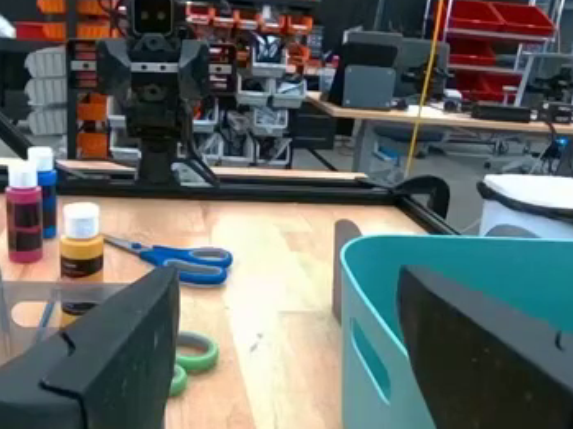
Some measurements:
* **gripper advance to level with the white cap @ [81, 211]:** 30 cm
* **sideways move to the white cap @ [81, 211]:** 14 cm to the left
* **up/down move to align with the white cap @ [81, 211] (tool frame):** 11 cm down
